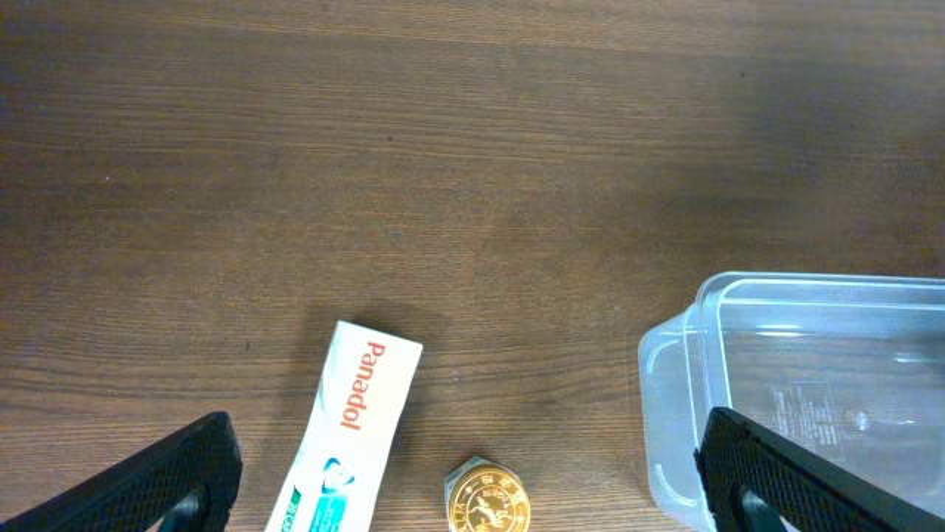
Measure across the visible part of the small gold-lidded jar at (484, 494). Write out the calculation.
Physical span ≈ 3.9 cm
Edge pixels: (446, 494), (526, 494)
Apparent span = 526 - 446 = 80 px
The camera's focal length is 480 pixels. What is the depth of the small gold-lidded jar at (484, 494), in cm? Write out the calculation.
Depth = focal length · physical span / apparent span = 480 · 3.9 / 80 = 23.4 cm
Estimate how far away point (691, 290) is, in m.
0.331
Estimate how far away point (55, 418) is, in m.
0.266
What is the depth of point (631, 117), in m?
0.372
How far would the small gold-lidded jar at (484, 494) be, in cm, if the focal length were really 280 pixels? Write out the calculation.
Depth = focal length · physical span / apparent span = 280 · 3.9 / 80 = 13.7 cm
